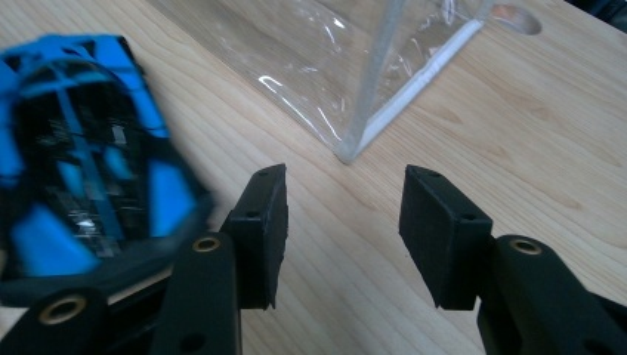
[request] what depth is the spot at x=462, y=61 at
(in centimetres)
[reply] 24.2 cm.
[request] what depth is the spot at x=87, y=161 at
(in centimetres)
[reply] 12.3 cm.
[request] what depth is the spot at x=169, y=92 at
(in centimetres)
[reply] 18.0 cm.
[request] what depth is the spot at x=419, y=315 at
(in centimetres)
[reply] 13.9 cm.
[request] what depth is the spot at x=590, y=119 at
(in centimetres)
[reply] 23.1 cm.
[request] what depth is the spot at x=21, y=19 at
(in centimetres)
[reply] 19.0 cm.
